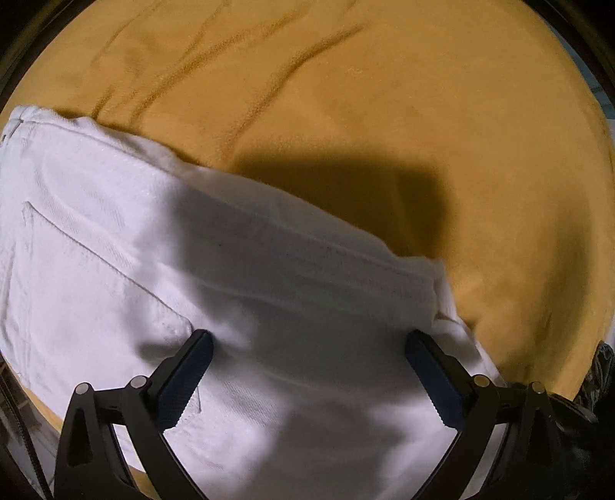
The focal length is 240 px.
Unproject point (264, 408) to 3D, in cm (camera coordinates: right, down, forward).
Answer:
(-1.9, 7.5, 11.0)

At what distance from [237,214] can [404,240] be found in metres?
0.072

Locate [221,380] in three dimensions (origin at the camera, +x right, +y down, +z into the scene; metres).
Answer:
(-0.040, 0.058, 0.108)

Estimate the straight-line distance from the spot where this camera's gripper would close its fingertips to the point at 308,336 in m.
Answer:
0.028

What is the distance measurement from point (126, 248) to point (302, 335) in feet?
0.316

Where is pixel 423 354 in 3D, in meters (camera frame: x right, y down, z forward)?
(0.051, 0.037, 0.086)

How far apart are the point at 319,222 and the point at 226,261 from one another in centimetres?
4.1

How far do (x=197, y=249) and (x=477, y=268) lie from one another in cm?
13.5

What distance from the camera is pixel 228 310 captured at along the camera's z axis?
0.330ft

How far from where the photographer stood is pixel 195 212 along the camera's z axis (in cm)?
8.9

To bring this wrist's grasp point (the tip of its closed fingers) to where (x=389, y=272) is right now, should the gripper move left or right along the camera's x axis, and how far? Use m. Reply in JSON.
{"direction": "right", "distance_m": 0.036}

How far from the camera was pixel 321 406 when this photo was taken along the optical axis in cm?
11.0

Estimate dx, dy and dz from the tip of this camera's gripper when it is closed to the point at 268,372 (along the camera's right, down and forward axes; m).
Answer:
(-0.015, 0.016, -0.024)

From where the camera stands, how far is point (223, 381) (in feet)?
0.355

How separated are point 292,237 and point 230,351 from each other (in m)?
0.061

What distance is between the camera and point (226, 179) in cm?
9.1

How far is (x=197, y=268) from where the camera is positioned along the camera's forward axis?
3.78 inches

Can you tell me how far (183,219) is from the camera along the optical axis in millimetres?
90

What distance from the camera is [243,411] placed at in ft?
0.361

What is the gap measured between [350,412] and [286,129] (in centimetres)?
14.4

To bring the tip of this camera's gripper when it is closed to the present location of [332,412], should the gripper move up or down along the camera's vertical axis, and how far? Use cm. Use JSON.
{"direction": "down", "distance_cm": 4.4}

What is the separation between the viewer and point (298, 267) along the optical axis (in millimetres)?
93
